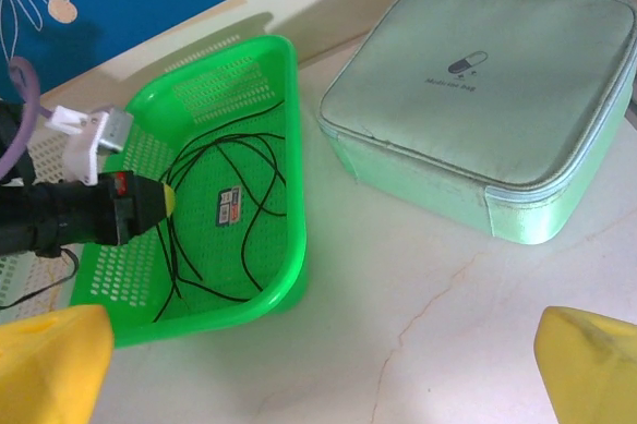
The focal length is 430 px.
> Determine the left-right offset of the mint-green zipped pouch seen at (483, 97) from the fingertips. Report lengths in centimeters. Just the number. Use signs: + is right.
14.4
> After a 10 cm push forward along its pointing axis, is the end effector still shy of the mint-green zipped pouch seen at (483, 97)? Answer yes or no.
Yes
